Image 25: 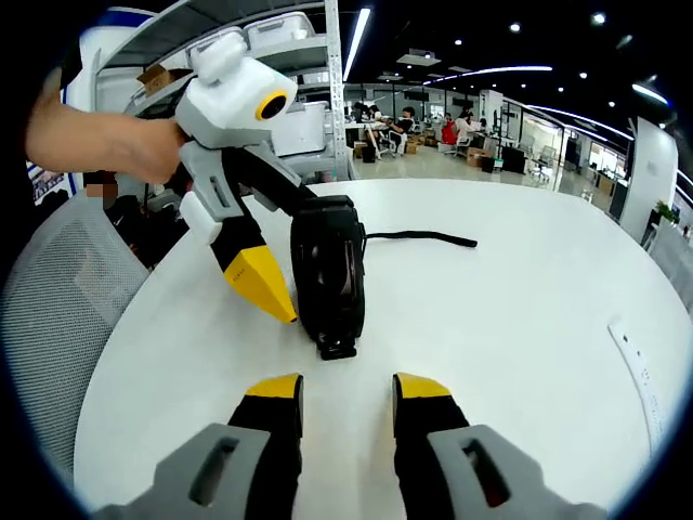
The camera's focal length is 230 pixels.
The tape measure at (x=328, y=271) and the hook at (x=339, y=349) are five centimetres apart.
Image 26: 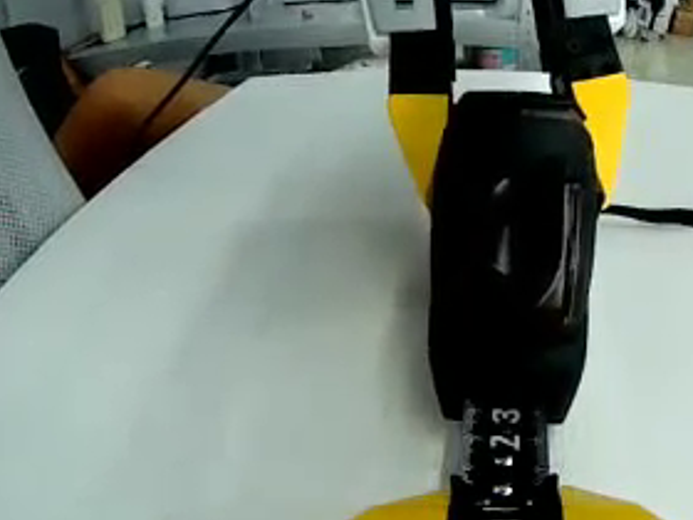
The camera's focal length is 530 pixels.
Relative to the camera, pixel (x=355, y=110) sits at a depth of forty centimetres.
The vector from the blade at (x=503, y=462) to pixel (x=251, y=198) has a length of twenty-two centimetres.
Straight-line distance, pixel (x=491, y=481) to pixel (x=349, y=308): eleven centimetres.
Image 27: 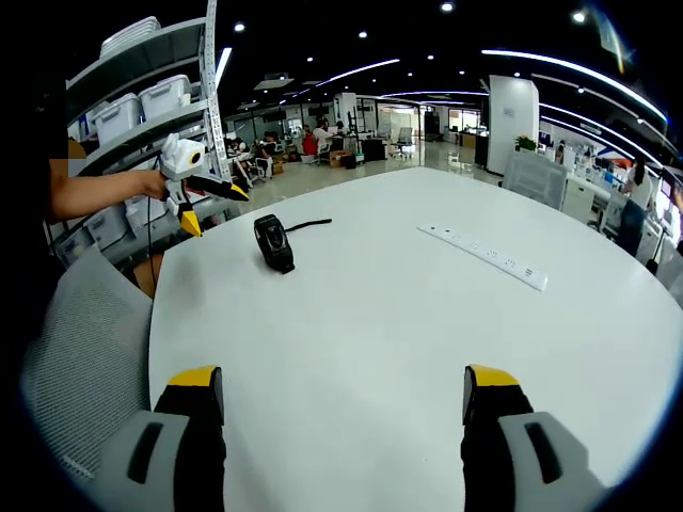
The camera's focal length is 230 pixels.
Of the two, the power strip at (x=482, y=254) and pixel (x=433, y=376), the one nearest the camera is pixel (x=433, y=376).
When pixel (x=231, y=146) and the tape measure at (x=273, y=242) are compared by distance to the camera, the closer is the tape measure at (x=273, y=242).
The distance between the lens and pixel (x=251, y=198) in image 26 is thirty centimetres.
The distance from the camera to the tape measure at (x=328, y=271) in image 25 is fourteen centimetres.
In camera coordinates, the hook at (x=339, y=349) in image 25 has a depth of fourteen centimetres.
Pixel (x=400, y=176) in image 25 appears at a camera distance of two hundred ninety-six centimetres.
